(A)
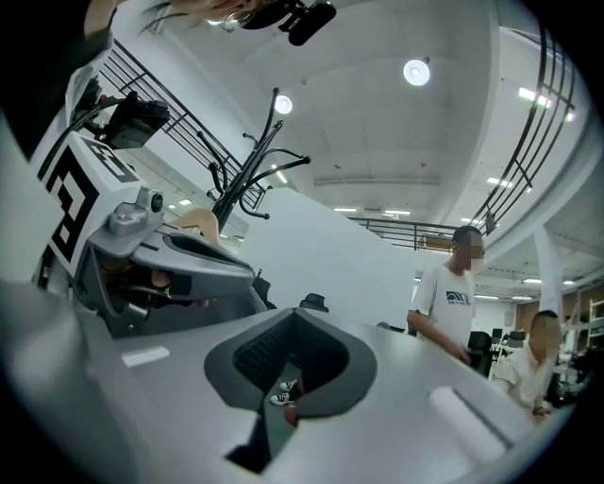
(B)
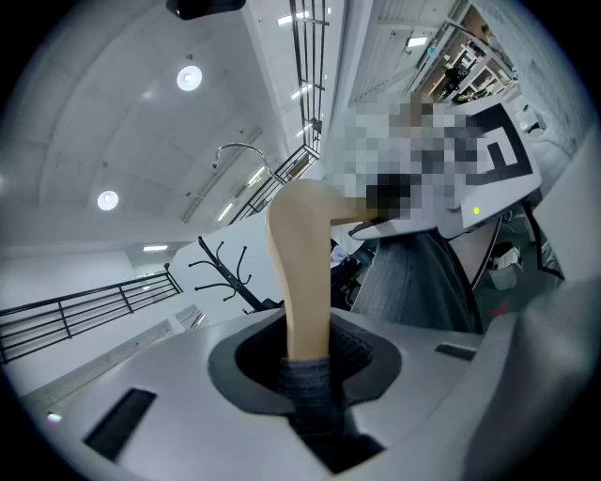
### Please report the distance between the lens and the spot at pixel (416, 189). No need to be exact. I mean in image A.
Roughly 14 feet from the viewpoint.

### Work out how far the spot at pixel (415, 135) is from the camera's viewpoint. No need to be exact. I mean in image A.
About 9 feet.

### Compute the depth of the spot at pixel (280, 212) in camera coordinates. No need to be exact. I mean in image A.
I'd estimate 11 feet.

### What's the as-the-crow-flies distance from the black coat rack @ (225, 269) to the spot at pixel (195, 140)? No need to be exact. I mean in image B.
15 feet or so.

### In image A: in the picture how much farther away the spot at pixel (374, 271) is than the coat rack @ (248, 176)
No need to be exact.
It's 5 feet farther away.

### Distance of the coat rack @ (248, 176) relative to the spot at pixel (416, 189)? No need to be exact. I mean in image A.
Looks like 20 feet.

